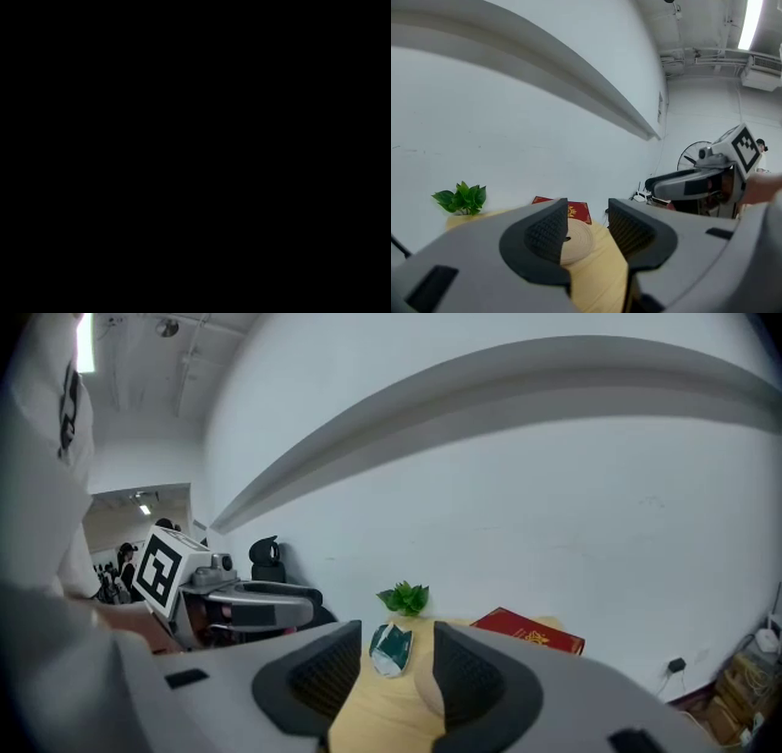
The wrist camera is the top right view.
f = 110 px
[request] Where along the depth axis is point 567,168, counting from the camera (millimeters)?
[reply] 720
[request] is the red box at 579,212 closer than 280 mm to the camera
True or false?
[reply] false
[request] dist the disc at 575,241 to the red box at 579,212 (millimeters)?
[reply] 196
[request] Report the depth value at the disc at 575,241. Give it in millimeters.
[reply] 344
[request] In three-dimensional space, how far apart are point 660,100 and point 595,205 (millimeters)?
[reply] 2228
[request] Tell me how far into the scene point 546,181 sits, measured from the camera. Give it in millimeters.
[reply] 624
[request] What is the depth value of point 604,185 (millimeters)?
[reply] 1113
